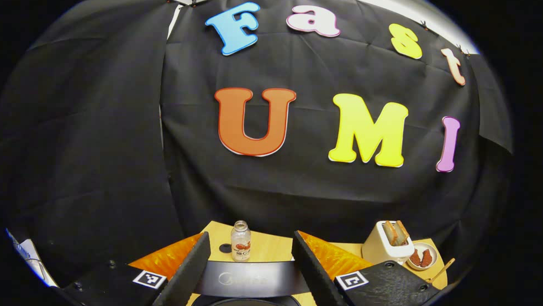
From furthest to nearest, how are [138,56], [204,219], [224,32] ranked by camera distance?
[204,219], [224,32], [138,56]

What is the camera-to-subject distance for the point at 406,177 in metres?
0.569

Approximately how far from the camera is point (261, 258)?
1.607 ft

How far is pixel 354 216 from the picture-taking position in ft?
2.116

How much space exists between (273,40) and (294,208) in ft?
2.524

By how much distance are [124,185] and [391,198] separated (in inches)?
43.30

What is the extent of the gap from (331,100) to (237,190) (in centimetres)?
52.9

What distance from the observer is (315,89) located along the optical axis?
59.5 centimetres

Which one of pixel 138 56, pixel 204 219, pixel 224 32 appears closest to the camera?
pixel 138 56

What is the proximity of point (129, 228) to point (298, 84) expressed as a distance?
3.190 feet

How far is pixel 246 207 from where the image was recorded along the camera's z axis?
0.682 m

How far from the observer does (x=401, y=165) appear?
0.578 metres

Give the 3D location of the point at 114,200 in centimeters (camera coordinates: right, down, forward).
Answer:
(-61.6, 20.2, 45.9)

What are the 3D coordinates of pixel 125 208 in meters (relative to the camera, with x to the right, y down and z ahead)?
(-0.598, 0.253, 0.505)

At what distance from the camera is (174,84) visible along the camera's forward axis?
611mm

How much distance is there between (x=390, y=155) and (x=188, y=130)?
821 mm

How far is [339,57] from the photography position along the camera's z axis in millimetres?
545

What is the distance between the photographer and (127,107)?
1.578 ft

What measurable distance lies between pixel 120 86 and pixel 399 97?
1.085 m

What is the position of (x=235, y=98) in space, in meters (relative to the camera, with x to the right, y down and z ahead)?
(-0.134, -0.234, 0.627)

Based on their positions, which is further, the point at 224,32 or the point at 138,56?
the point at 224,32

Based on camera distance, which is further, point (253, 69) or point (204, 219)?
point (204, 219)

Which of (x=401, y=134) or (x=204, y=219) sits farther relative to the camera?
(x=204, y=219)
